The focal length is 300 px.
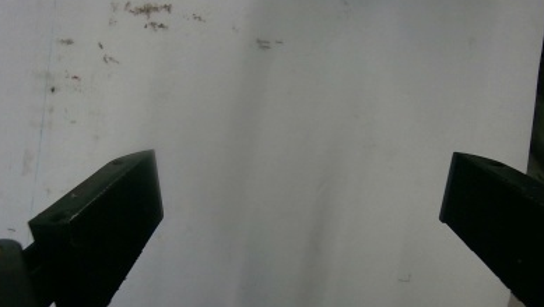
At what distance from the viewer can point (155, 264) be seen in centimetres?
18.6

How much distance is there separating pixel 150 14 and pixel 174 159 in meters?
0.092

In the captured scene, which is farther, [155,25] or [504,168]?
[155,25]

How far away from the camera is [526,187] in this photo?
68mm

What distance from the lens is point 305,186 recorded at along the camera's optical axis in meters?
0.183

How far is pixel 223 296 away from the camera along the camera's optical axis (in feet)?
0.605

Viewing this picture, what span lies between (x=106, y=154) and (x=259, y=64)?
11.0cm

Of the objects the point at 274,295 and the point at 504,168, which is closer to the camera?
the point at 504,168

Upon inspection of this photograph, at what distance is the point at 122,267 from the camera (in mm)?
78

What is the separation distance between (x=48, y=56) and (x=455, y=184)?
233mm

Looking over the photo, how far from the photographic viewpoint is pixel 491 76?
7.04 inches

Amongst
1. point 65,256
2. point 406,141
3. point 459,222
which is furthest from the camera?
point 406,141

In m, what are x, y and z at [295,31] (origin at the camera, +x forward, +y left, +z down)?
(0.184, -0.014, -0.074)

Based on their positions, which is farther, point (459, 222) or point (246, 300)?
point (246, 300)

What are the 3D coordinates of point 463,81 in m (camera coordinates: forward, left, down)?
(0.179, -0.114, -0.043)

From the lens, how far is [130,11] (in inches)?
7.43

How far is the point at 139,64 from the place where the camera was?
18.8 centimetres

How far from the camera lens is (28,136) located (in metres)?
0.191

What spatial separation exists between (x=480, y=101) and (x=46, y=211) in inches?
8.31

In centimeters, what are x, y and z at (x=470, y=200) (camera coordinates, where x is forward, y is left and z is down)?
(8.2, -5.4, 1.3)

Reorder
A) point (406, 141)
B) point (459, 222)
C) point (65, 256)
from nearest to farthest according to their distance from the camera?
1. point (65, 256)
2. point (459, 222)
3. point (406, 141)

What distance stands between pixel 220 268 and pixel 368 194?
0.100 metres

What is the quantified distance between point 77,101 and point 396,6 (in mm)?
206
